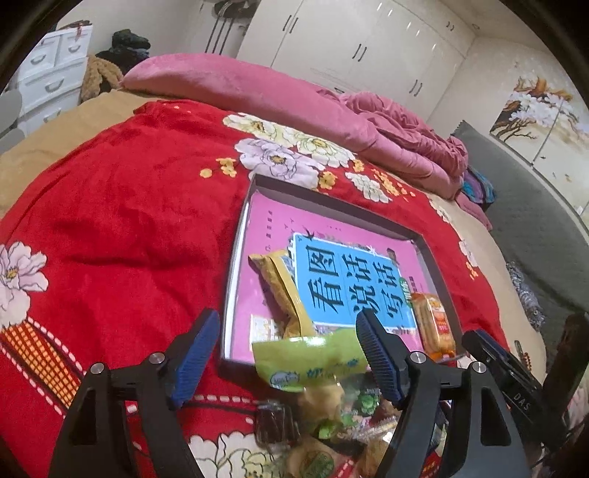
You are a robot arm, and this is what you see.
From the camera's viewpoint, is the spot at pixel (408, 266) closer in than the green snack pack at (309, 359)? No
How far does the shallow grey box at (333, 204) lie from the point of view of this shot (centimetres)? Close to 31.7 cm.
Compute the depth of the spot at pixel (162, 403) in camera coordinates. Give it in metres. 0.050 m.
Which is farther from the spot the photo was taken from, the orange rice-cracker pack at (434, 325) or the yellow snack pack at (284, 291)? The orange rice-cracker pack is deeper.
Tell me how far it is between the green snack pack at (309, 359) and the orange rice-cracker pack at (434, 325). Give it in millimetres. Straight line: 194 mm.
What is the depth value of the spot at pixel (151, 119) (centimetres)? It's 30.4 cm away.
